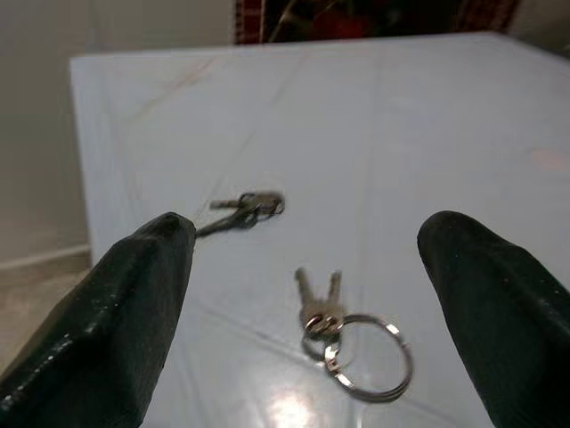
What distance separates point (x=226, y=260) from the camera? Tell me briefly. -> In this image, the depth of point (x=226, y=260) is roughly 20.5 centimeters.
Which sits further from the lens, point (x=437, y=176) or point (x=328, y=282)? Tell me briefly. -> Between point (x=328, y=282) and point (x=437, y=176), the object deeper in the scene is point (x=437, y=176).
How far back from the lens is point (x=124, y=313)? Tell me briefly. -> Looking through the camera, point (x=124, y=313) is about 6.0 centimeters away.
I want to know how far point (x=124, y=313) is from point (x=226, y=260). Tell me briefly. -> The distance separating point (x=124, y=313) and point (x=226, y=260) is roughly 14.5 centimeters.
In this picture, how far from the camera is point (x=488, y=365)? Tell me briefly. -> The z-distance from the camera to point (x=488, y=365) is 7.2 centimeters.
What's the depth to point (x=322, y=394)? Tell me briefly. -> In camera coordinates, point (x=322, y=394) has a depth of 15.3 centimeters.
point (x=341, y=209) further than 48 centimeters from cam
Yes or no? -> no
